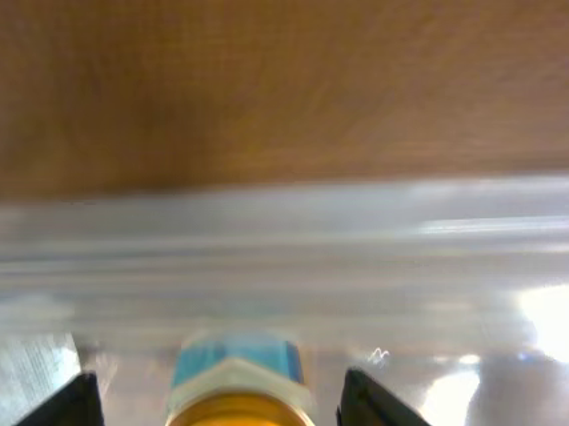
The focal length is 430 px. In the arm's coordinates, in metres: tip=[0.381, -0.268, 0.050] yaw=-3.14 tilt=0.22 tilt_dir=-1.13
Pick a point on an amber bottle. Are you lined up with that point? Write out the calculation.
Amber bottle: at (237, 425)
Spot straight below the gripper: (237, 298)
Offset right in the image ≈ 0.004 m
Offset up in the image ≈ -0.008 m
Image right, in the arm's axes = (cos(yaw), sin(yaw)) = (cos(-3.14), sin(-3.14)) = (-1.000, -0.002)
Image up, in the arm's axes = (-sin(yaw), cos(yaw)) = (0.002, -1.000)
Move = offset right × image right + offset up × image up = 0.004 × (-1.000, -0.002) + (-0.008) × (0.002, -1.000) = (-0.004, 0.008) m
Goal = tip + move = (0.381, -0.268) + (-0.004, 0.008) = (0.377, -0.260) m
Length of the move = √((-0.004)² + 0.008²) = 0.009 m
Lined up (within 0.02 m)? 0.009 < 0.02, so yes
